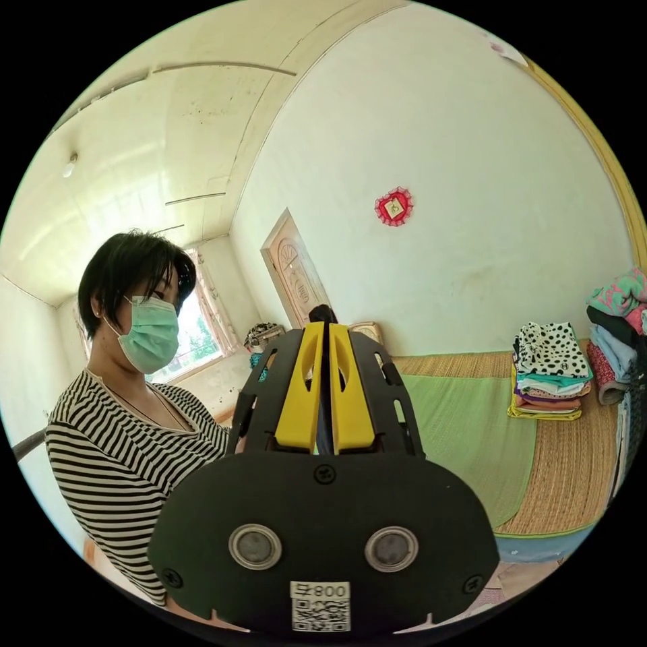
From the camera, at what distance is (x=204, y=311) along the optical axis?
2.73 meters

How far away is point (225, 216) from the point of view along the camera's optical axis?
8.331 feet

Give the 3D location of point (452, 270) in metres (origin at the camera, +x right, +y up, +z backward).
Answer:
(0.696, 0.317, -0.851)

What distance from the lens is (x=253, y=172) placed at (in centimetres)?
182.0

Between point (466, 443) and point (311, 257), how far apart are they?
174.5 centimetres

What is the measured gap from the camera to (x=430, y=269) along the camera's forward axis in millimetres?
949

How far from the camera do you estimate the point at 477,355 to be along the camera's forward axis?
0.87m

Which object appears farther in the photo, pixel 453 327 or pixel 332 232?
pixel 332 232

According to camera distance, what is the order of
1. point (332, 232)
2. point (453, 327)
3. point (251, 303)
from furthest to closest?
point (251, 303) > point (332, 232) > point (453, 327)

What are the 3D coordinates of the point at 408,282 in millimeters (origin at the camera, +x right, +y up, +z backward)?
(530, 296, -1094)

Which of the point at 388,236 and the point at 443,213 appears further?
the point at 388,236

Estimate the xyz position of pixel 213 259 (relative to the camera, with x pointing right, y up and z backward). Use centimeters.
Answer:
(-198.4, 126.1, -296.2)

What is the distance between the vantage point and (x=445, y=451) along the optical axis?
1.603 ft

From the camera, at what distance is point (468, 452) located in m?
0.43

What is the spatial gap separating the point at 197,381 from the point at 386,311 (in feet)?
9.68

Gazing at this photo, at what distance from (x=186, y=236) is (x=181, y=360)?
2.06 meters

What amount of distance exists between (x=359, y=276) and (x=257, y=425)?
141.1cm

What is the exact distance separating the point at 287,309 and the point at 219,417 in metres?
2.14

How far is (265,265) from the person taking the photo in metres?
2.48

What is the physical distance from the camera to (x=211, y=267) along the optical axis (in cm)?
293.0

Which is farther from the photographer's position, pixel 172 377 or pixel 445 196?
pixel 172 377

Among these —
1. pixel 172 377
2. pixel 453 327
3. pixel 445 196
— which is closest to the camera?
pixel 445 196

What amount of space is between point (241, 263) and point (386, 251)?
9.281 ft
